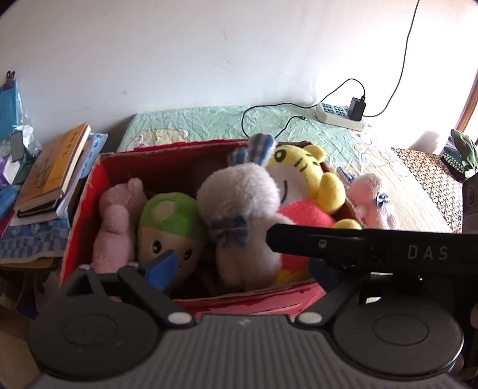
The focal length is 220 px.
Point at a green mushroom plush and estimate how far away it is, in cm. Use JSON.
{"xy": [170, 221], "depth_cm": 19.6}
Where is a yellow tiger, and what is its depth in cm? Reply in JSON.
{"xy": [301, 167], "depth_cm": 23.0}
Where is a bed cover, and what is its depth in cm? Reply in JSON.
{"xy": [209, 119], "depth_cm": 56.1}
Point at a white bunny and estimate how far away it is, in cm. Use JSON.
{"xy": [242, 206], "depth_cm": 18.6}
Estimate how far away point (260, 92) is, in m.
0.621
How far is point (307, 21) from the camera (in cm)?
46.3
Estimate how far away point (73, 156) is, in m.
0.378
